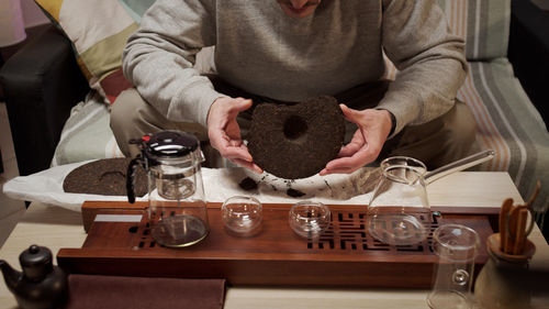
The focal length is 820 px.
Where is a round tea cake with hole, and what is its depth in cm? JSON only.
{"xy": [297, 136], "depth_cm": 131.8}
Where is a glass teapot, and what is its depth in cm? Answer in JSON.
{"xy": [172, 187], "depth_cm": 119.0}
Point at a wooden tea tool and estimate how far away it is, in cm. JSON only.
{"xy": [515, 224], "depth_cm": 98.7}
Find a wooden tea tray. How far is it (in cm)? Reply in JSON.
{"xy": [265, 249], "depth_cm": 115.9}
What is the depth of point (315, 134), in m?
1.290
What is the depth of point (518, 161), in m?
1.597
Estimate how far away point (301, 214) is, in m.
1.214
